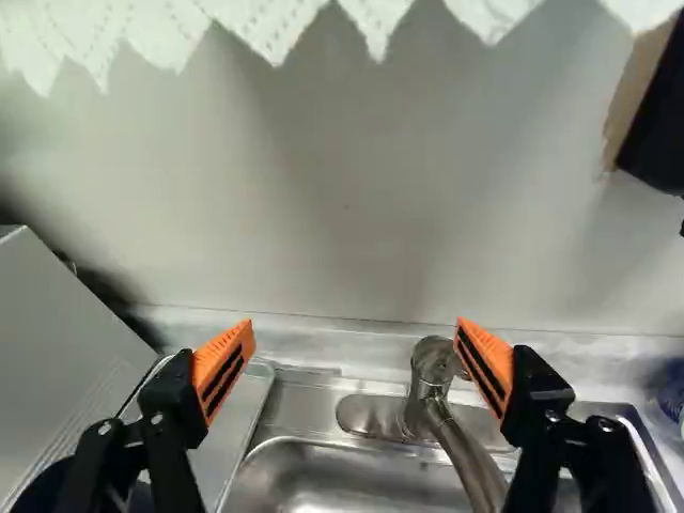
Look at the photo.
pixel 79,262 depth	439 mm.
pixel 237,487–pixel 139,470 distance	333 mm.
pixel 580,109 depth	201 mm.
pixel 237,487 depth estimate	350 mm.
lens-to-pixel 139,470 distance	107 mm.
